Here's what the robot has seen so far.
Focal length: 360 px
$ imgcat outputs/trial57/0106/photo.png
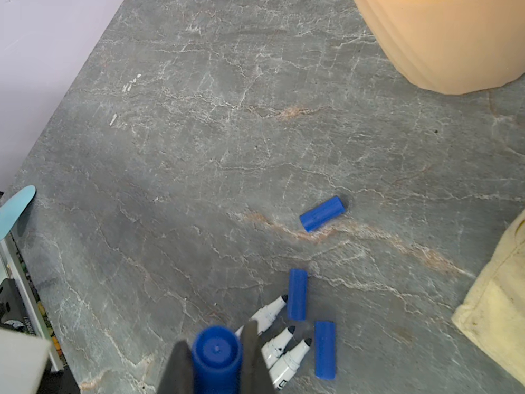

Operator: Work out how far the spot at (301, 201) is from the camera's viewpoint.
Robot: 31.2cm
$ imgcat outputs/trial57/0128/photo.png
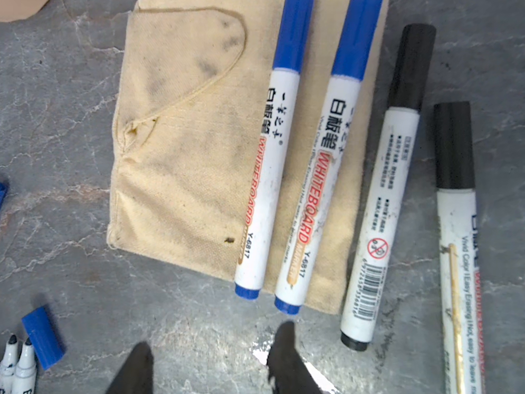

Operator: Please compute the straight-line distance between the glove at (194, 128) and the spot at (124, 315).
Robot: 11.6cm
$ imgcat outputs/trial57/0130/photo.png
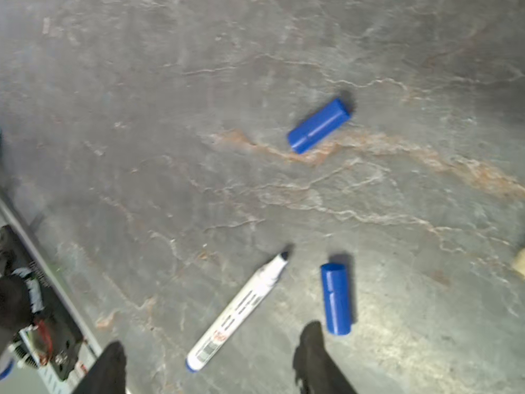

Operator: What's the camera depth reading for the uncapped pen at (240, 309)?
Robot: 24.1cm
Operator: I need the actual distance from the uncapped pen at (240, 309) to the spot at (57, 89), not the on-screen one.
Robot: 28.8cm
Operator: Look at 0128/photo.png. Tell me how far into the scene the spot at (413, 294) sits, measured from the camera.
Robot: 17.9cm
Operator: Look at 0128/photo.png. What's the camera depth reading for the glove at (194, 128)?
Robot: 18.7cm
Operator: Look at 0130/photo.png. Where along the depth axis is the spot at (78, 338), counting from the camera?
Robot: 37.4cm
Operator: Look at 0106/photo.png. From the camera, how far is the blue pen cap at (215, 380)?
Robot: 8.3cm
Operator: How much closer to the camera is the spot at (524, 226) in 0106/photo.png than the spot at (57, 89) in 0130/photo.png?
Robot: 11.0cm
